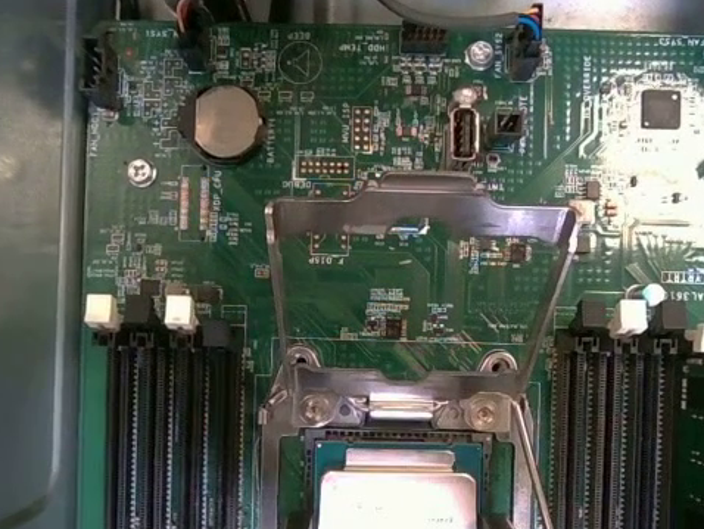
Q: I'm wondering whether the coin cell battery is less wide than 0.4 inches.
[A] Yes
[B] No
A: B
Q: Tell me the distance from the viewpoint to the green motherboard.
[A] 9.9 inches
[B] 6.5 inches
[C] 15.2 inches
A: B
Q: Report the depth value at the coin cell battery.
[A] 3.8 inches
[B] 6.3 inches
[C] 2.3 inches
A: B
